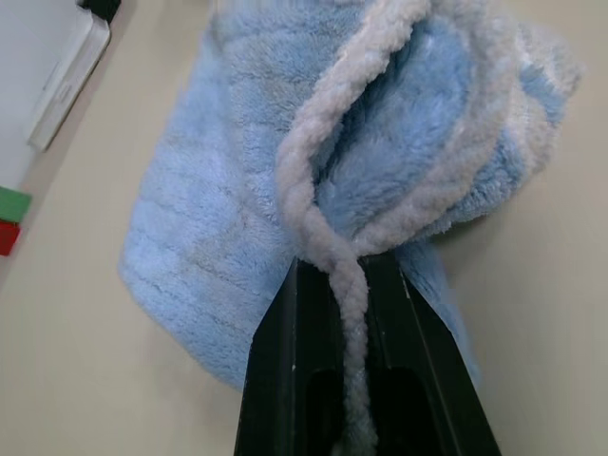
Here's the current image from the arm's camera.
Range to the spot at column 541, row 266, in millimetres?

approx. 84 millimetres

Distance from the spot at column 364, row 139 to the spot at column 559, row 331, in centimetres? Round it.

approx. 6 centimetres

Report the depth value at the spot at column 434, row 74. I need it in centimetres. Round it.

approx. 7 centimetres

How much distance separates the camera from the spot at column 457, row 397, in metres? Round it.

approx. 0.06 metres

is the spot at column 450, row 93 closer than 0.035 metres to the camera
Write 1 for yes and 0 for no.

0

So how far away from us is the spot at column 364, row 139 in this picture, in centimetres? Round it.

approx. 8 centimetres

